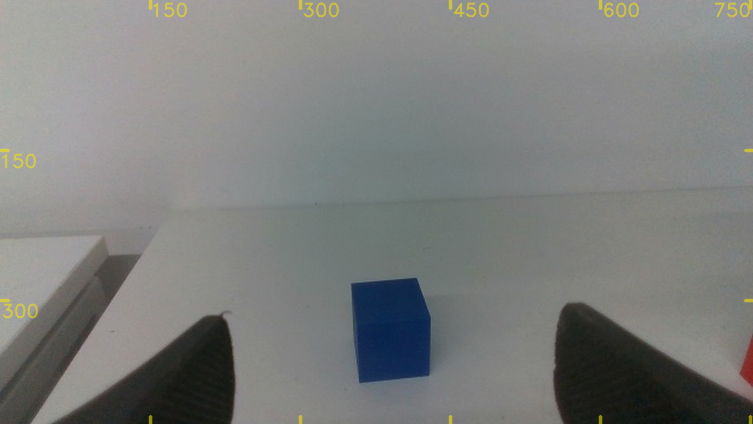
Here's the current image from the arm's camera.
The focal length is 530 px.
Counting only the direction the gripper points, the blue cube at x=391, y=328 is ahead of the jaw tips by 20.0 centimeters.
